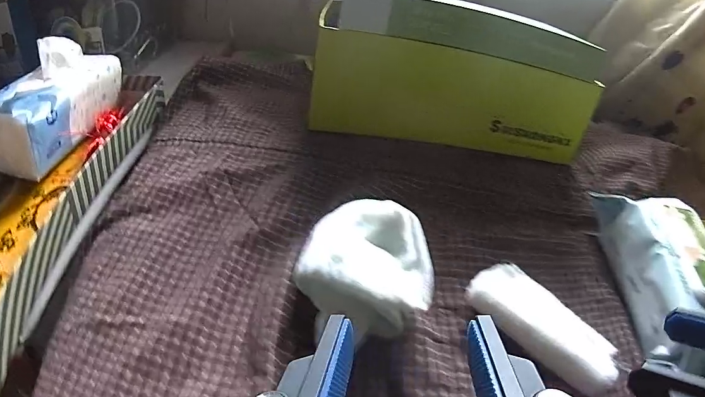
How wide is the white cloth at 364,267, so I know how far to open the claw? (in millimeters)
About 70 millimeters across.
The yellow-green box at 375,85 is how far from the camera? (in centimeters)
Maybe 31.3 centimeters.
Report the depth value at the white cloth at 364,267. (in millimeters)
Roughly 182 millimeters.
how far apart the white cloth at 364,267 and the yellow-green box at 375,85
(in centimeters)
Somewhere around 19.2 centimeters.
